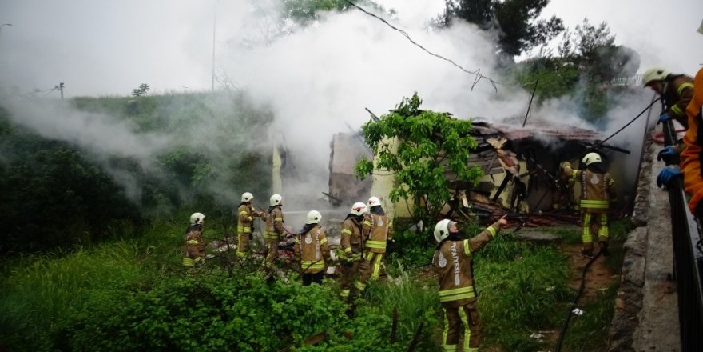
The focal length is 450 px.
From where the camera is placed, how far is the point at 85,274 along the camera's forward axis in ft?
29.0

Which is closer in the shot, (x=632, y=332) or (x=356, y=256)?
(x=632, y=332)

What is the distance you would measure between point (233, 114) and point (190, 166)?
3155mm

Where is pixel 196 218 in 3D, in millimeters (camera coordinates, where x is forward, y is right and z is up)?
(10062, -3468, -941)

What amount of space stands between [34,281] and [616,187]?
14.1 meters

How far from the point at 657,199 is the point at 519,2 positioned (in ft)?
53.2

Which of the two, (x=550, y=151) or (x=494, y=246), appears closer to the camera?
(x=494, y=246)

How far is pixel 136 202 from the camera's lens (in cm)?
1336

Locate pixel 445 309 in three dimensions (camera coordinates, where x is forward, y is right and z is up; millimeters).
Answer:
(5609, 1174, -1663)

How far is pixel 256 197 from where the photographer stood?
1642cm

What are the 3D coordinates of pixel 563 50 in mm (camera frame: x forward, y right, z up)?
(19812, 9368, 5557)

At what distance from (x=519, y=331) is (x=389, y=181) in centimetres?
575

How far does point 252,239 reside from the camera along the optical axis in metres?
10.8

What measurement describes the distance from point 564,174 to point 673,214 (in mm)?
5681

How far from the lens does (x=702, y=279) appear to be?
76.0 inches

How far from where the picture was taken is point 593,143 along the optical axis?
11641mm

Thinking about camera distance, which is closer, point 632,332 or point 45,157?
point 632,332

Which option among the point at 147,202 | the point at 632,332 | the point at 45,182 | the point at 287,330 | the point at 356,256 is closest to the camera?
the point at 632,332

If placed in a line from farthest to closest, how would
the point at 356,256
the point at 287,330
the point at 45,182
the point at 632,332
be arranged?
the point at 45,182 > the point at 356,256 > the point at 287,330 > the point at 632,332

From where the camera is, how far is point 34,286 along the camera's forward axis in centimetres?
803

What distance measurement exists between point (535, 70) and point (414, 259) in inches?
515

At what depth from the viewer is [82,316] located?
5.20m

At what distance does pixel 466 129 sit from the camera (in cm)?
952
